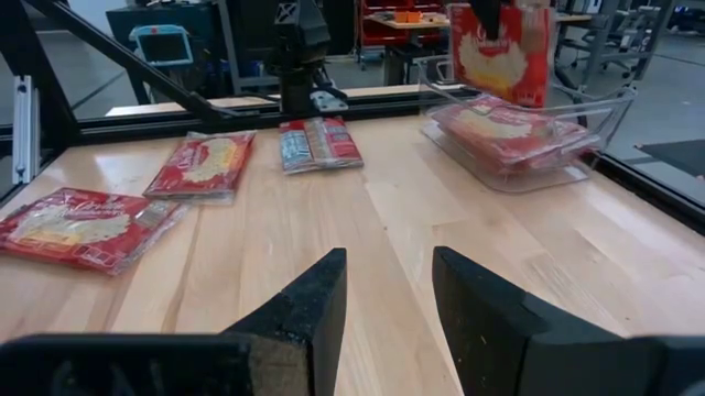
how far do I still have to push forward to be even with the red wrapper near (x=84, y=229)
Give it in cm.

21.1

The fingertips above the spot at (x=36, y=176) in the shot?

no

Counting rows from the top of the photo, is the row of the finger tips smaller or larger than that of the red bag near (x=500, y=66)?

larger

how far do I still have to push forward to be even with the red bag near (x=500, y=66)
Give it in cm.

32.9

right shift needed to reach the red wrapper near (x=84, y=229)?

no

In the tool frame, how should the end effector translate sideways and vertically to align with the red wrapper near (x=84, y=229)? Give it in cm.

left 27.0, down 9.0

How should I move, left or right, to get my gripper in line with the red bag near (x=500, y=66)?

right

